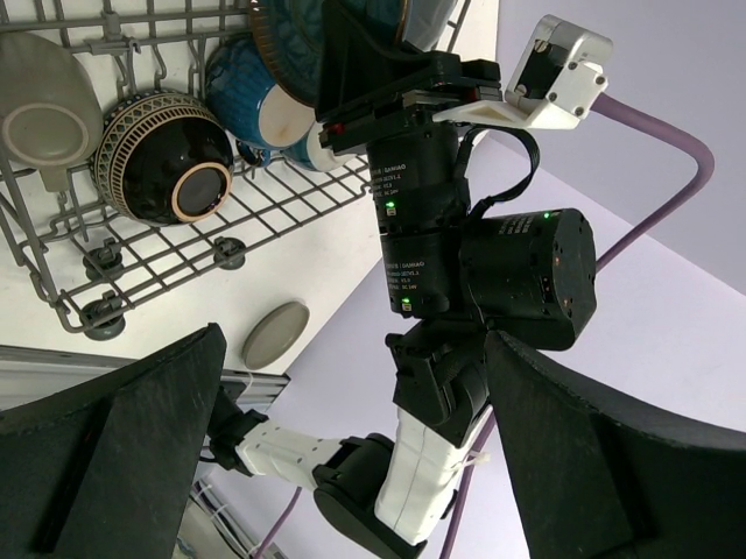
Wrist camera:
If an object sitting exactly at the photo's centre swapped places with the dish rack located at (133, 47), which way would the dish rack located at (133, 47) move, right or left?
right
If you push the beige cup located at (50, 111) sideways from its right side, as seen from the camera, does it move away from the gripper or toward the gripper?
away from the gripper
